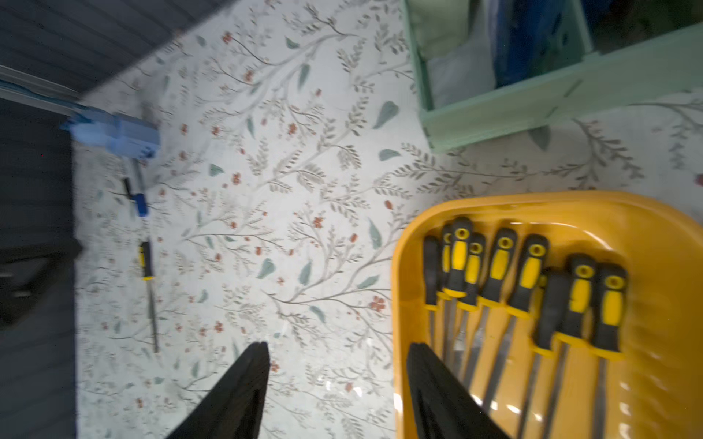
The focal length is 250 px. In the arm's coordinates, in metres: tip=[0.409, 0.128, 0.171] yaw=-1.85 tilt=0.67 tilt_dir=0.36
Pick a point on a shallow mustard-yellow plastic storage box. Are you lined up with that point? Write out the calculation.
Shallow mustard-yellow plastic storage box: at (616, 226)
Spot straight below the gripper: (402, 291)
Gap right in the picture ≈ 0.138 m
Gap up in the picture ≈ 0.049 m
Picture right, in the arm's axes = (cos(yaw), sin(yaw)) = (cos(-1.85), sin(-1.85)) = (-0.276, -0.961)
Picture up, in the arm's axes = (-sin(yaw), cos(yaw)) = (0.961, -0.276)
Move = gap right * picture right + gap up * picture up = 0.138 * (-0.276, -0.961) + 0.049 * (0.961, -0.276) = (0.009, -0.146) m
Goal = tip + move = (0.409, 0.128) + (0.009, -0.146) = (0.418, -0.018) m
Length of the move = sqrt(0.009^2 + (-0.146)^2) = 0.146 m
Lined up (within 0.02 m)? 0.146 >= 0.02, so no
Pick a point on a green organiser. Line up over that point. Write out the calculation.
Green organiser: at (587, 81)
Spot straight below the gripper: (402, 291)
Gap right in the picture ≈ 0.110 m
Gap up in the picture ≈ 0.126 m
Picture right, in the arm's axes = (cos(yaw), sin(yaw)) = (cos(-1.85), sin(-1.85)) = (-0.276, -0.961)
Picture up, in the arm's axes = (-sin(yaw), cos(yaw)) = (0.961, -0.276)
Move = gap right * picture right + gap up * picture up = 0.110 * (-0.276, -0.961) + 0.126 * (0.961, -0.276) = (0.091, -0.140) m
Goal = tip + move = (0.409, 0.128) + (0.091, -0.140) = (0.500, -0.012) m
Length of the move = sqrt(0.091^2 + (-0.140)^2) = 0.167 m
Lined up before the move (within 0.02 m)? 0.167 >= 0.02, so no
